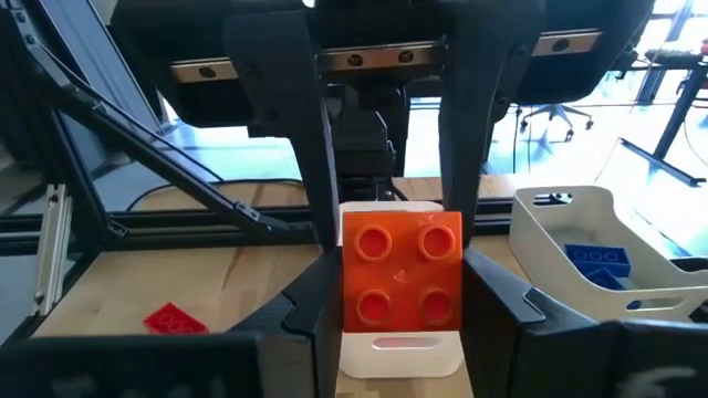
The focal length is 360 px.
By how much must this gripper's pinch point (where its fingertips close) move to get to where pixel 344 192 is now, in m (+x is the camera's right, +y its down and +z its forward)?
(-0.033, -0.027, 0.373)

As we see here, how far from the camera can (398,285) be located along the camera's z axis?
0.09 meters

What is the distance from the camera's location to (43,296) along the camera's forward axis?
1.340 feet

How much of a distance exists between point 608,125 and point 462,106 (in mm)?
4031

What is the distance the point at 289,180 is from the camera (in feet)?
2.19

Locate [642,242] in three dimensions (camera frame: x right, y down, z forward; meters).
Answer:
(0.355, 0.055, 0.448)

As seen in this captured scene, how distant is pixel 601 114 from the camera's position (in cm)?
348.1

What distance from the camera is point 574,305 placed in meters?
0.37

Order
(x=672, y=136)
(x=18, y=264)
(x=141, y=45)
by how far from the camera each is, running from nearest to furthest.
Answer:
1. (x=141, y=45)
2. (x=18, y=264)
3. (x=672, y=136)

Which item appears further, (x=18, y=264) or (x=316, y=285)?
(x=18, y=264)

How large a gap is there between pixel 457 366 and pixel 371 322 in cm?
28.8

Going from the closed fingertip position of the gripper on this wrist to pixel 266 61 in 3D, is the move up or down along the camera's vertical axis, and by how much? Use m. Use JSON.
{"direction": "up", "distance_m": 0.064}

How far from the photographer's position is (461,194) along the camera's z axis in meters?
0.12

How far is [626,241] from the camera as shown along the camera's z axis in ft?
1.54

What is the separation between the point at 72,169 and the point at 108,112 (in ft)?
0.29

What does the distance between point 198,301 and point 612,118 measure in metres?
4.06

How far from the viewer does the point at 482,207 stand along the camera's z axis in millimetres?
568

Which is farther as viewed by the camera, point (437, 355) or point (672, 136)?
point (672, 136)

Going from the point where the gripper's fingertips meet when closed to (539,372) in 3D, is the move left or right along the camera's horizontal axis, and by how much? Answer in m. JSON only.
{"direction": "right", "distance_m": 0.017}

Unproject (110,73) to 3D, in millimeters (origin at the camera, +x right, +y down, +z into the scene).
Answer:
(-1762, -882, 2486)

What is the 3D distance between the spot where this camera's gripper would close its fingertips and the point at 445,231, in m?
0.02

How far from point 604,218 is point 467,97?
0.50 metres

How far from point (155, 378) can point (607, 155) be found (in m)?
3.52

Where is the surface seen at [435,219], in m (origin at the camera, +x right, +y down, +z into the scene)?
(0.019, 0.005, 0.092)

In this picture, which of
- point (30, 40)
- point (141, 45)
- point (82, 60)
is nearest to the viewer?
point (141, 45)

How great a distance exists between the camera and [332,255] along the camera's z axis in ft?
0.32

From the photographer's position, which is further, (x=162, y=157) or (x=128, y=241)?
(x=128, y=241)
